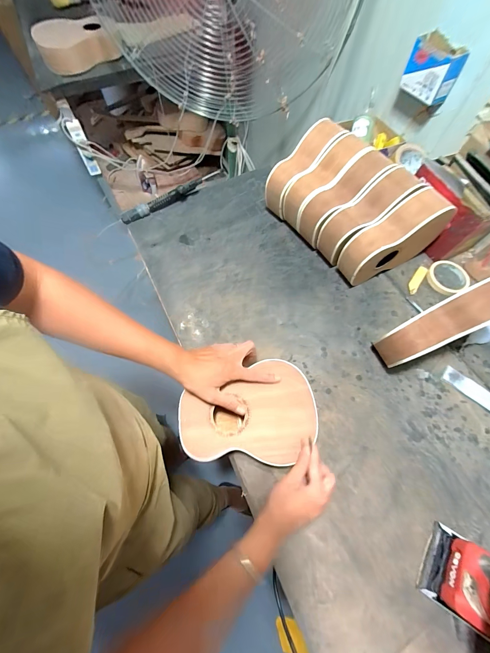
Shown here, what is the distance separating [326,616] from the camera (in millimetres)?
418

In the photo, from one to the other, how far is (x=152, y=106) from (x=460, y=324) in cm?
208.4

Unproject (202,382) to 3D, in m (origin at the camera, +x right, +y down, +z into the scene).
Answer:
(-0.069, 0.090, 0.443)

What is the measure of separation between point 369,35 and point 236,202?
632mm

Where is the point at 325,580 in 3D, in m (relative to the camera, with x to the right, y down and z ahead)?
(0.129, 0.407, 0.438)

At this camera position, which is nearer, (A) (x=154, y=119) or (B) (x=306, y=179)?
(B) (x=306, y=179)

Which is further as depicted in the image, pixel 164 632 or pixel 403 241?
pixel 403 241

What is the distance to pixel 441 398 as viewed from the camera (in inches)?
22.03

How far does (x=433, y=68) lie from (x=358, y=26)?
0.359 metres

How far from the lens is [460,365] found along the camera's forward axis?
58.8 centimetres

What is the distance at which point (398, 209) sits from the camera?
0.559 metres

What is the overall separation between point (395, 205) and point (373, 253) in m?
0.118

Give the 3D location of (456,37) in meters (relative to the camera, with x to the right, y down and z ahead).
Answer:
(0.456, -0.624, 0.591)

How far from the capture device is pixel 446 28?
60.2 cm

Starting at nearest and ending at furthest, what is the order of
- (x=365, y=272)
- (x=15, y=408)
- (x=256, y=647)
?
(x=15, y=408) < (x=365, y=272) < (x=256, y=647)

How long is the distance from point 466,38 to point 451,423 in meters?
0.802

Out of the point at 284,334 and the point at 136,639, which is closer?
the point at 136,639

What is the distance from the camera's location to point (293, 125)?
119.5 cm

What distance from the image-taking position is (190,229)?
2.376ft

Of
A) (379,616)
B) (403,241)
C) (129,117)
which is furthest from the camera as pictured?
(129,117)

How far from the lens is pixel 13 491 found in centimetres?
15.7

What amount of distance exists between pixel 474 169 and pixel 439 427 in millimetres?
522

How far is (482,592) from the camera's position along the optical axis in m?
0.371
